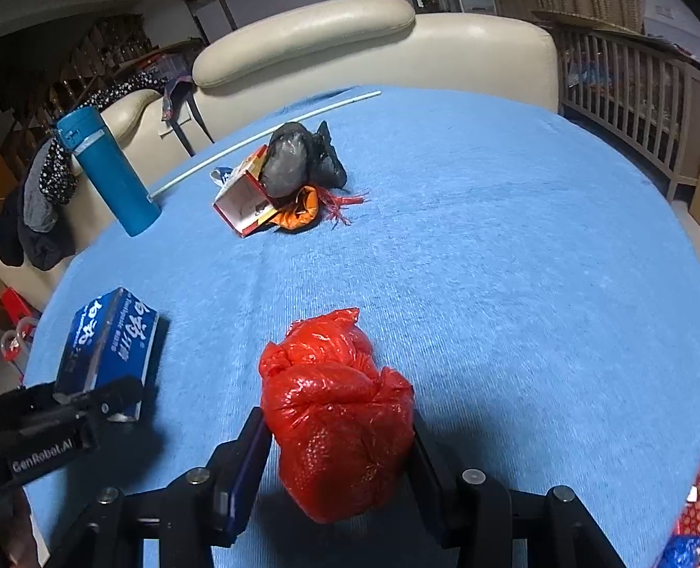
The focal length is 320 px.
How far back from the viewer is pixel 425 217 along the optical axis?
240 millimetres

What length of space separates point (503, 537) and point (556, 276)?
17.0 centimetres

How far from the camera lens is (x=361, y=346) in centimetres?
12.0

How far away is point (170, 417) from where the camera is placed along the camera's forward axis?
0.538 ft

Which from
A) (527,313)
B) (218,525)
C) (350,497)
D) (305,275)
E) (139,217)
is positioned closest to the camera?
(218,525)

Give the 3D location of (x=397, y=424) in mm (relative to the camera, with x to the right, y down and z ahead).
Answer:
(15, 43, 92)

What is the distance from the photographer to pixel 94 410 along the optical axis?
0.378 ft

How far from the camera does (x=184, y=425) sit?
0.16 meters

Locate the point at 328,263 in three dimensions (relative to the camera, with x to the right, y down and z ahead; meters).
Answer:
(-0.015, -0.014, 0.227)

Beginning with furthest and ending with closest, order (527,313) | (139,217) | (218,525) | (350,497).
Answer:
(139,217) → (527,313) → (350,497) → (218,525)

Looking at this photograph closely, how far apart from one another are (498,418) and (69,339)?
0.912ft

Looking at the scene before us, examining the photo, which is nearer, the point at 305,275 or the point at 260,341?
the point at 260,341

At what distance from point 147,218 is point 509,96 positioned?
783 mm

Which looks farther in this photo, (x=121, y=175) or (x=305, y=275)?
(x=121, y=175)

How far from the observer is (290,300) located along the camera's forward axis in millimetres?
210

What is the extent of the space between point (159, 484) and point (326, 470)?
0.13 m

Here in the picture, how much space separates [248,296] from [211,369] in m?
0.06

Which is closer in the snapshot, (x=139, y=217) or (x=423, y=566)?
(x=423, y=566)

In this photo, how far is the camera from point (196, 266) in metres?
0.28

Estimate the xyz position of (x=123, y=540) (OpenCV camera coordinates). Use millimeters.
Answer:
(-51, 56, 40)

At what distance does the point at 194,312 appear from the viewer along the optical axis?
22.9cm

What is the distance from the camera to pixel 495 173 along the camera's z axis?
10.58 inches

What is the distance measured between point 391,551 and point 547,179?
1.011ft
